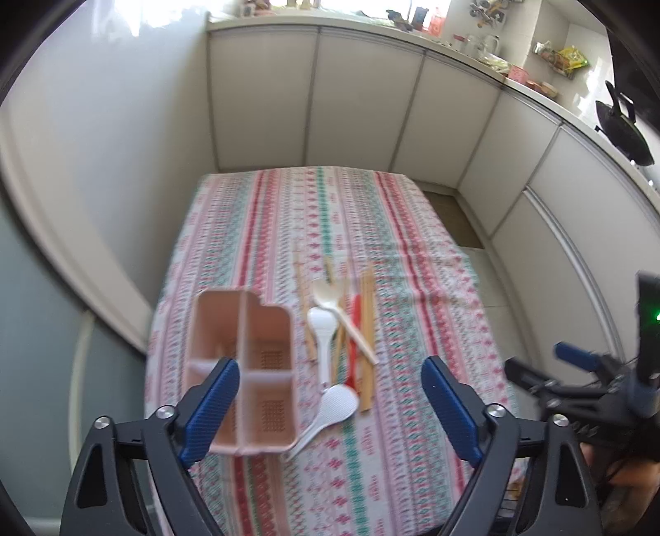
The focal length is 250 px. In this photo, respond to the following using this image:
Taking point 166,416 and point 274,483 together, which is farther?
point 274,483

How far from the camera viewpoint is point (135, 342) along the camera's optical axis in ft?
0.951

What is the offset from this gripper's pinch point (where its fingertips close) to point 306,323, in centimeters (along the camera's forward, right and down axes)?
(24.4, -3.7, 1.6)

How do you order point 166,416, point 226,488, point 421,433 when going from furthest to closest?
point 421,433
point 226,488
point 166,416

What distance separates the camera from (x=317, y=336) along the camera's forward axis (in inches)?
14.25

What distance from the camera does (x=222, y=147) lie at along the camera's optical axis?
0.900 m

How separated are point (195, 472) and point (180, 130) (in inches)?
33.28

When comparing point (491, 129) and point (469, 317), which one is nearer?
point (469, 317)

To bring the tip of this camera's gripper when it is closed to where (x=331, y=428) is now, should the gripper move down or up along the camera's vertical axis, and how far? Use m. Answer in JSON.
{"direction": "down", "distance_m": 0.149}

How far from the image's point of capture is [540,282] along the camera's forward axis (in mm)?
683

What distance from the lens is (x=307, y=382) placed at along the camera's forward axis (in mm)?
330

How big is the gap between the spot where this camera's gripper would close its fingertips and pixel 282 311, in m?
0.149

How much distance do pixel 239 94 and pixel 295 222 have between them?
2.304 feet

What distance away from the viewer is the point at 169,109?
1.496 ft

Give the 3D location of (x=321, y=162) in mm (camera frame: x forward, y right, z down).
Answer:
(1025, -42, -560)

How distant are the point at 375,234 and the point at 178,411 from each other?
1.614 feet

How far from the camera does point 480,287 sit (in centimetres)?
90.3

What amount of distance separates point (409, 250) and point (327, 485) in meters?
0.444

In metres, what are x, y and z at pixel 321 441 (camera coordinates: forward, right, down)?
(0.287, -0.012, 0.197)

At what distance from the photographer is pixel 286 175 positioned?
23.31 inches

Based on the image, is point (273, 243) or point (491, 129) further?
point (491, 129)

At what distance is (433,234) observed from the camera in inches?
21.19

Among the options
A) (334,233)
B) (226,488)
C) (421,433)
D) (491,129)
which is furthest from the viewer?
(491,129)

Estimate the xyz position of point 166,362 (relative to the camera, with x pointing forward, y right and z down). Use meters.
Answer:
(0.303, -0.241, 0.107)

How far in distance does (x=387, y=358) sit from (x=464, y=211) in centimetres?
112.5

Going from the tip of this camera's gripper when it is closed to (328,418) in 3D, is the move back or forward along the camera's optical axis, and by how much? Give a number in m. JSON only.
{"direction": "forward", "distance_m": 0.170}

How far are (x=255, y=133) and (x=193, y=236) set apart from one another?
2.250ft
